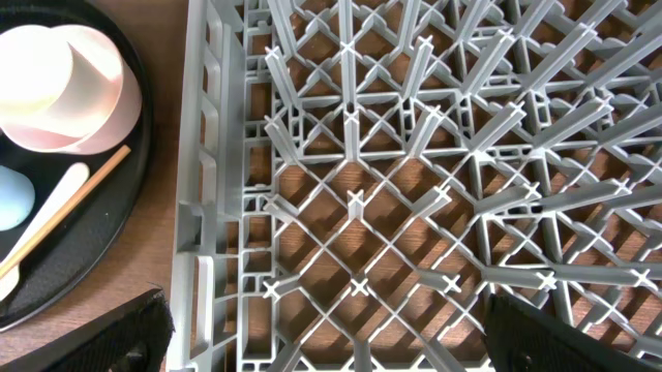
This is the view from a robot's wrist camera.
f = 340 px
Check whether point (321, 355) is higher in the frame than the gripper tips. No.
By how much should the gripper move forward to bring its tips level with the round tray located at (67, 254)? Around 0.179 m to go.
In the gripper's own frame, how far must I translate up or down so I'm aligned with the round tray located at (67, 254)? It's 0.114 m down.
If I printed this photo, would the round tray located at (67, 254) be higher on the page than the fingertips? Yes.
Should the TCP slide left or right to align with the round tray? That's left.
